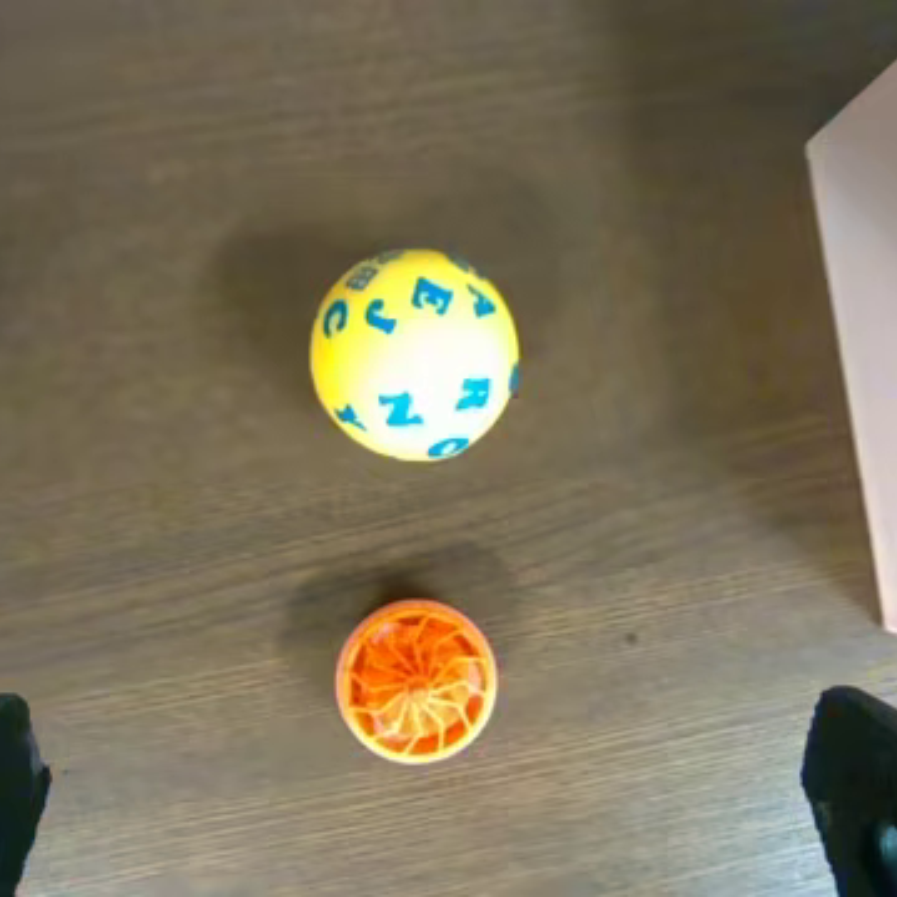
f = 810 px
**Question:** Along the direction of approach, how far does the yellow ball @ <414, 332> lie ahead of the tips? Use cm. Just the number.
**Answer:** 15.2

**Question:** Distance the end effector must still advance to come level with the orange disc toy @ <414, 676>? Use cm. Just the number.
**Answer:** 12.7

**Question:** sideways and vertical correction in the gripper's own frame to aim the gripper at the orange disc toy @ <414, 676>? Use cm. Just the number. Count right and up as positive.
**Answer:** (-0.5, -10.4)

